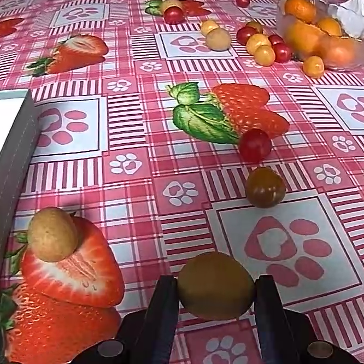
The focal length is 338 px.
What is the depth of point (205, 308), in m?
0.11
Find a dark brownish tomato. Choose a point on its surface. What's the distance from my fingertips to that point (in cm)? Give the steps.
Where the fingertips would meet: pixel (216, 287), depth ~ 13.1 cm
Dark brownish tomato: pixel (264, 186), depth ~ 18.1 cm
Forward = object depth - fingertip depth = 18.1 - 13.1 = 5.0 cm
Right of the fingertips ~ 2.6 cm
Down from the fingertips ~ -4.1 cm
Distance = sqrt(forward**2 + right**2 + down**2) = sqrt(5.0**2 + 2.6**2 + (-4.1)**2) = 7.0 cm
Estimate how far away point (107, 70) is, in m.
0.27
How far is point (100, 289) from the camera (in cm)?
15.0
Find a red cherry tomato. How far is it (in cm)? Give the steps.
Position in the image: (256, 145)
Edges: (241, 158), (267, 134)
Size in the image = sqrt((267 - 241)**2 + (158 - 134)**2) = 35 px
True size ~ 2.3 cm
Depth = focal length * true size / size in the image = 338 * 2.3 / 35 = 22.2 cm
